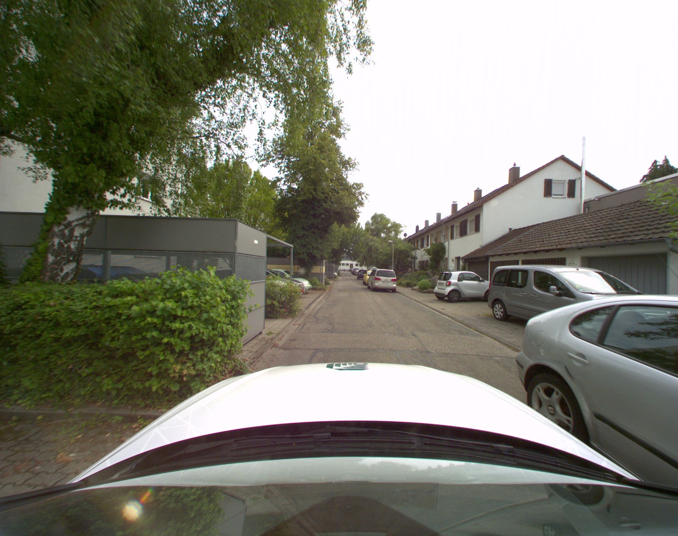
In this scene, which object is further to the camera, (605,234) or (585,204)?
(585,204)

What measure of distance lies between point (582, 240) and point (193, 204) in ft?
40.2

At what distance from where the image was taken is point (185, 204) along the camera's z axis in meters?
6.45

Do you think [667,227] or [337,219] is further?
[337,219]

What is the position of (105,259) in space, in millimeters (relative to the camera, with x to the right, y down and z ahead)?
(-4056, -116, 4320)

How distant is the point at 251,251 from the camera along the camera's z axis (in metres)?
5.01

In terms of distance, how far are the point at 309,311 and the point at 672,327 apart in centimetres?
807

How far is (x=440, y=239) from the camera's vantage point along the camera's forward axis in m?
24.9

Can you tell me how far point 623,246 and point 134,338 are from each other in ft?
38.1

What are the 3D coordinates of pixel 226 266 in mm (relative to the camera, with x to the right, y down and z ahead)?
(-1999, -7, 4309)

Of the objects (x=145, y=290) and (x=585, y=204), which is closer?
(x=145, y=290)

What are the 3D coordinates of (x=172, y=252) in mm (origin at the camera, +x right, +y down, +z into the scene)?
(-2899, -236, 4296)

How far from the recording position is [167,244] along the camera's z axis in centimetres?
434

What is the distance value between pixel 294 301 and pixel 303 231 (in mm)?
10849

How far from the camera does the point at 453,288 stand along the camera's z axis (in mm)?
12460

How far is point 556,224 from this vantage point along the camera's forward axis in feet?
41.7

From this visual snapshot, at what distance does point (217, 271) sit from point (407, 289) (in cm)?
1755

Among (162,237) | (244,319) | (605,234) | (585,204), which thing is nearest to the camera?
(244,319)

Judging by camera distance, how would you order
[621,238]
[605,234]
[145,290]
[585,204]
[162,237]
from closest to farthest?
[145,290] → [162,237] → [621,238] → [605,234] → [585,204]

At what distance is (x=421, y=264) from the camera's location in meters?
27.8

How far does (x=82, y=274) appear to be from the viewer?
12.8ft

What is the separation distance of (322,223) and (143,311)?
51.9 ft

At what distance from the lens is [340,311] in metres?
9.18
